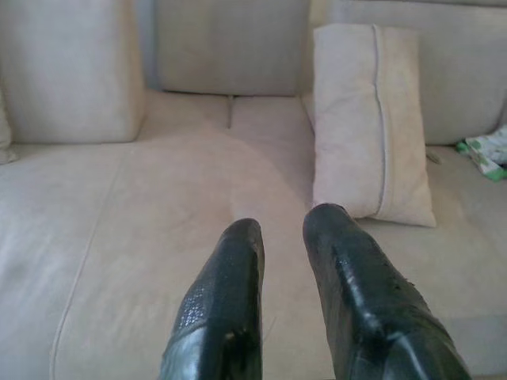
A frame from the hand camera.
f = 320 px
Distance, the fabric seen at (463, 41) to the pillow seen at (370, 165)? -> About 55.3 centimeters, straight-line.
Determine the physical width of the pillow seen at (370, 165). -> Looks like 24.2 centimeters.
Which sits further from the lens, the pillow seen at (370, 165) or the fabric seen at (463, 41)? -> The fabric sits farther back.
